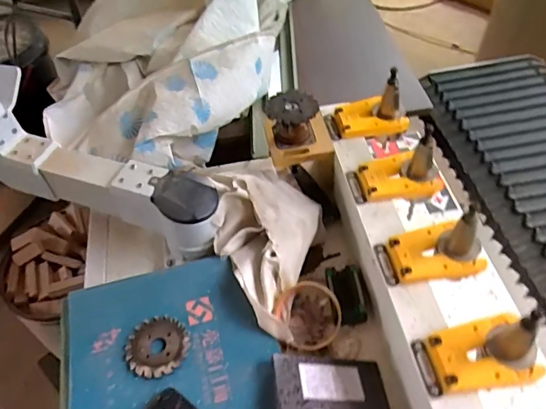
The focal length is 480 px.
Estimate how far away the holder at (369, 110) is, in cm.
71.2
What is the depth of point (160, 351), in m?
0.585
